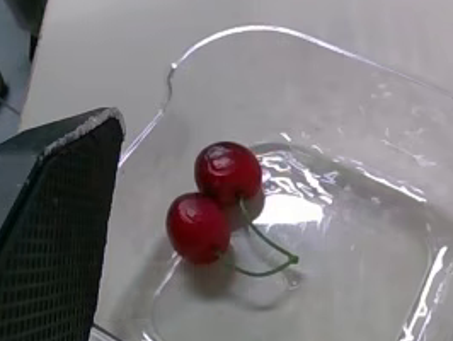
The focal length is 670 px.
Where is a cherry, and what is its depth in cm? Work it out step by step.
Pixel: (196, 225)
Opposite edges: (198, 195), (198, 263)
Size in pixels = 263 - 195 = 68 px
Real size: about 2.9 cm
Distance = focal length * real size / size in pixels = 670 * 2.9 / 68 = 28.6 cm
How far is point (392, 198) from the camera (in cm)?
32.2
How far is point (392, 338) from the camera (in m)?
0.280
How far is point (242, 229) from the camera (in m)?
0.316
